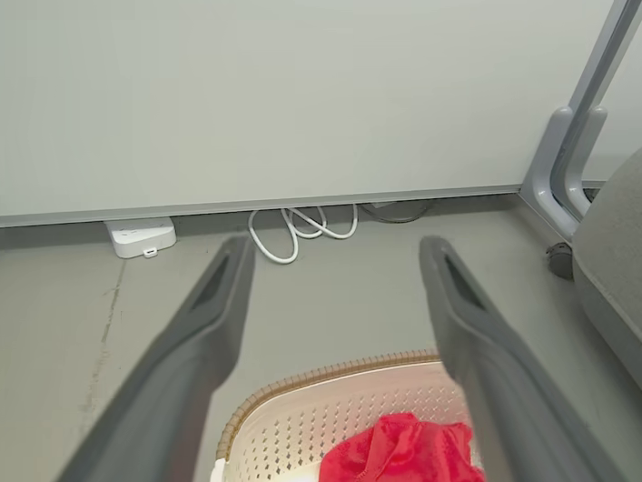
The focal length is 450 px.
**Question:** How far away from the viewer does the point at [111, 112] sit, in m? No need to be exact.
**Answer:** ~0.58 meters

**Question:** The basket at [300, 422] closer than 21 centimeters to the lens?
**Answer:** No

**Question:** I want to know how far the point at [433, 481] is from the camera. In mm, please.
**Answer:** ~365 millimeters

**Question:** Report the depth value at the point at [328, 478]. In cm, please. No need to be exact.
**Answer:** ~46 centimeters

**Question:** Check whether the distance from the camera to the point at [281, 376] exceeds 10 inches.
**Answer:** Yes

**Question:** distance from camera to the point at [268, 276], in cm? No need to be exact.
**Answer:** ~71 centimeters

